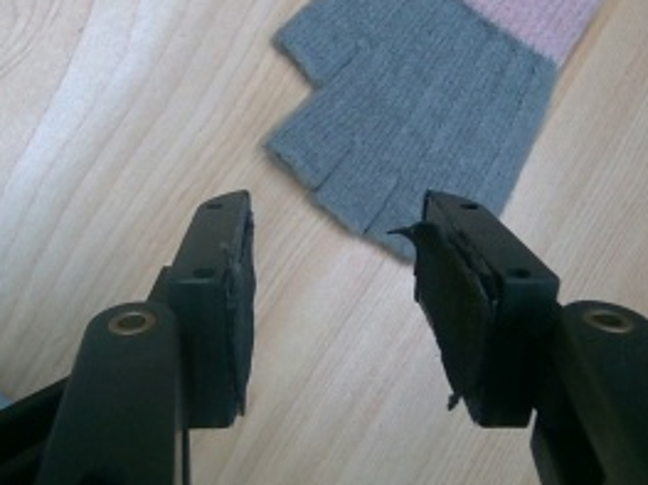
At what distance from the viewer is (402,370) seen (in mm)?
198

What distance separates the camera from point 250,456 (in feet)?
0.60

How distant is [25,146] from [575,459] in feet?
0.61

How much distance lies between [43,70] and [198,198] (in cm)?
7.2

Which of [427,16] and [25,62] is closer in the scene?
[25,62]

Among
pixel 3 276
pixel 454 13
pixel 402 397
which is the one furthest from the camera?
pixel 454 13

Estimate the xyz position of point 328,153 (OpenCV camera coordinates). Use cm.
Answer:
(0.2, -3.3, 19.9)

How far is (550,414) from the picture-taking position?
0.257 ft

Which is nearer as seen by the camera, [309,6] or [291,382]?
[291,382]

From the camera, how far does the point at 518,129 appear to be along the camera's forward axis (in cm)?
22.0

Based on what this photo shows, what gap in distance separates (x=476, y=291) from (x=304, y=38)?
15.2 centimetres

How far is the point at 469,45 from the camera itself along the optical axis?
0.22 metres

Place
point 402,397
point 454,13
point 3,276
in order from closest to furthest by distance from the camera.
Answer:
point 3,276 → point 402,397 → point 454,13

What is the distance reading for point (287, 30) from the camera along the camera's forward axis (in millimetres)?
205

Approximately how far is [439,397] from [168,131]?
0.458 feet

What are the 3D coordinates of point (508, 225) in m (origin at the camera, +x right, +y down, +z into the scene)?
(0.073, -0.007, 0.216)

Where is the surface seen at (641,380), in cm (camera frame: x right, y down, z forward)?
(3.7, 1.6, 6.4)

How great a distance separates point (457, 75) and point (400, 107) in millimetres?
28

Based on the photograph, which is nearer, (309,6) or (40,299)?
(40,299)

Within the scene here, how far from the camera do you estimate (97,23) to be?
19.3 cm

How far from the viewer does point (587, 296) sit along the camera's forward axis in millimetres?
219

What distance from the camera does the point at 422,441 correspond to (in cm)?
19.6

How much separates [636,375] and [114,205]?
16.6 centimetres
